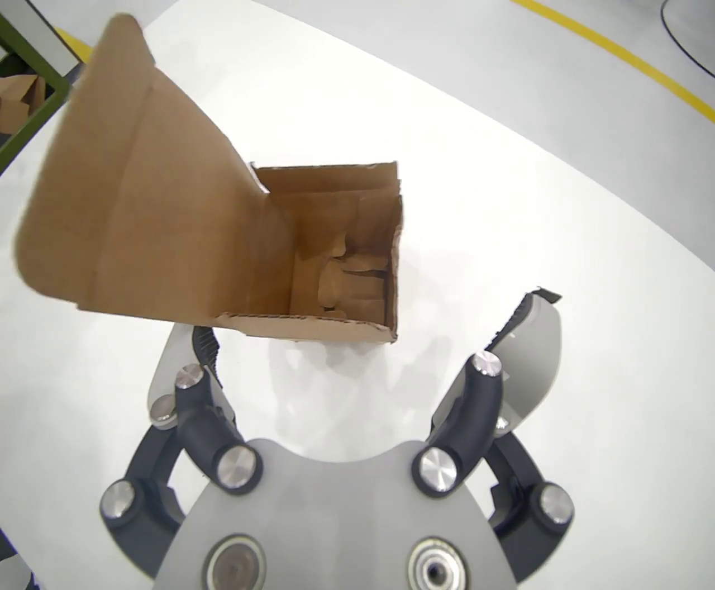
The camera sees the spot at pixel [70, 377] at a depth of 8.3 inches.
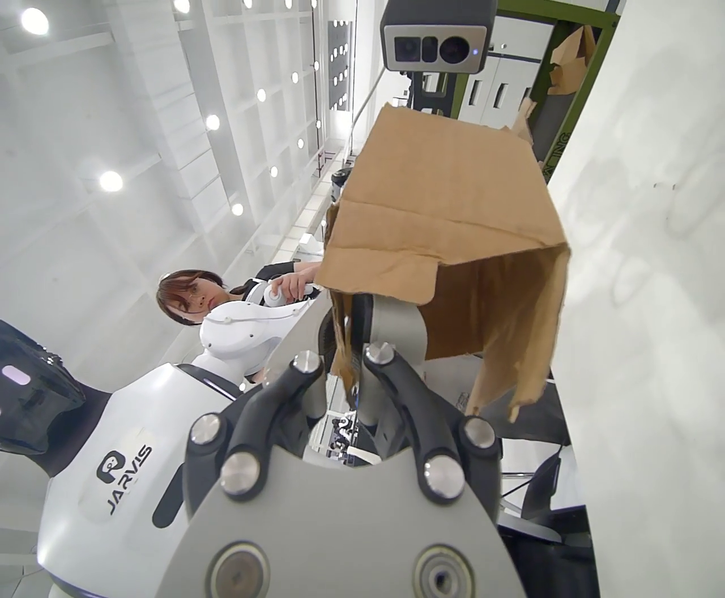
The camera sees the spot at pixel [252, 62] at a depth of 156.0 inches.
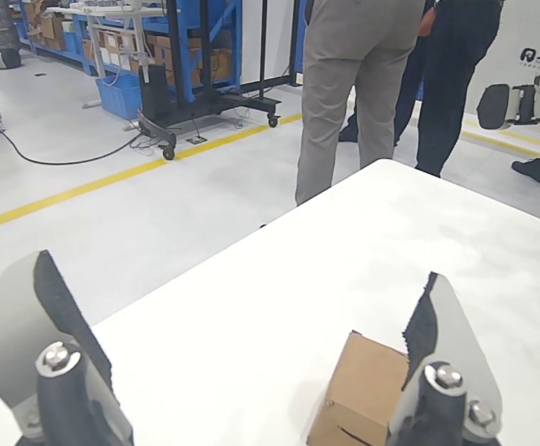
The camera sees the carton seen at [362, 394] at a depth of 10.4 inches.
